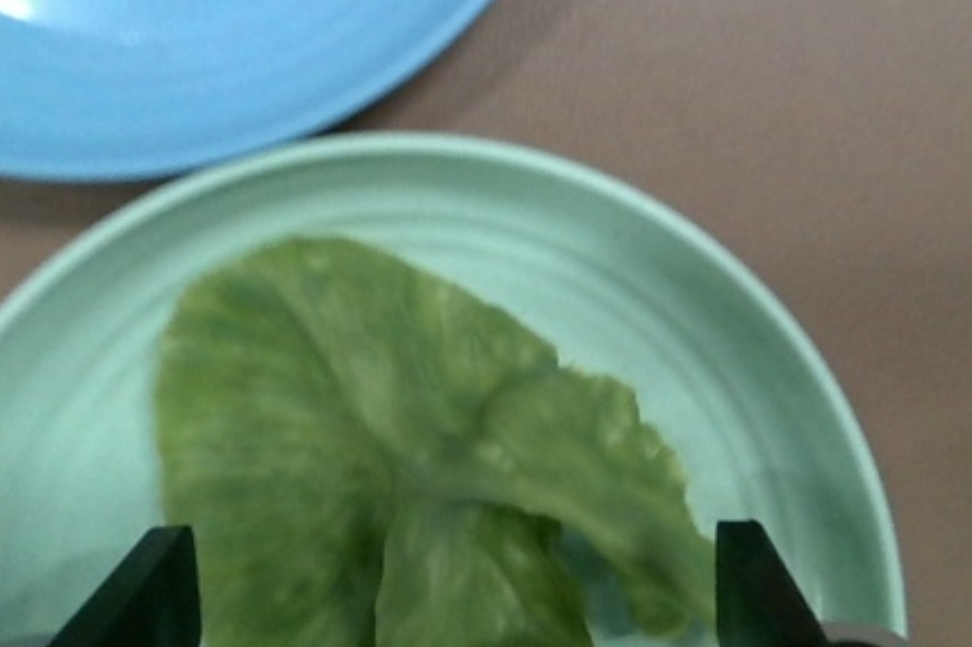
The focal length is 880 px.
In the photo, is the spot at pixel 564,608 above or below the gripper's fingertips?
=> Below
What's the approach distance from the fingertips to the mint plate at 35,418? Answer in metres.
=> 0.011
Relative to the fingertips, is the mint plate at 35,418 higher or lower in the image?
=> Higher
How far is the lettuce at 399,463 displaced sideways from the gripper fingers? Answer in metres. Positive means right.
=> -0.012
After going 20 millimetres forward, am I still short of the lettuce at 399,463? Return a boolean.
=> False
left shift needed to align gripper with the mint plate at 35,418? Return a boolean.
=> True
